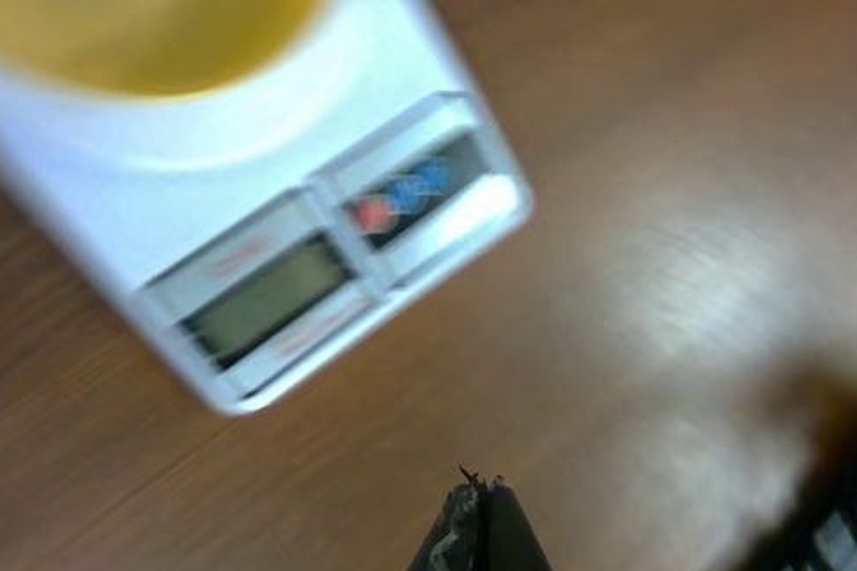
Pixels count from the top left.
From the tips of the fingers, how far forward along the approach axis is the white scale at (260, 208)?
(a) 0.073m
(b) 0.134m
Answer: (b)
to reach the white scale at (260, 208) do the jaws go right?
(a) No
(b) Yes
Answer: (a)
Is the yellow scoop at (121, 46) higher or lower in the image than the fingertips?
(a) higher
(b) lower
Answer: (a)
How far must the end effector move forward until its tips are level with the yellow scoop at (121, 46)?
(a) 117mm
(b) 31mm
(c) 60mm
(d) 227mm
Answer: (a)
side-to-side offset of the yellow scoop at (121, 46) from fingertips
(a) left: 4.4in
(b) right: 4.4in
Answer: (a)
